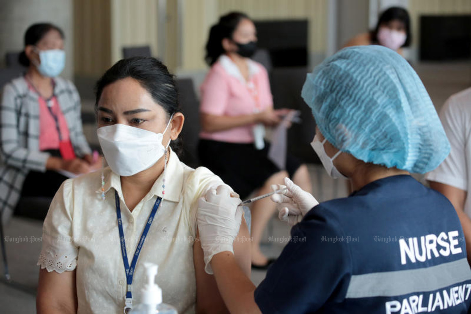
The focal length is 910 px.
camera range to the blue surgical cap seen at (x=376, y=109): 144 centimeters
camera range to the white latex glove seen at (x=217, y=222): 164 centimeters
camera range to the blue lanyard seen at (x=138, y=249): 172 centimeters
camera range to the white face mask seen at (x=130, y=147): 175 centimeters
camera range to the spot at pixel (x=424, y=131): 145 centimeters
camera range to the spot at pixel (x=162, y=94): 180 centimeters
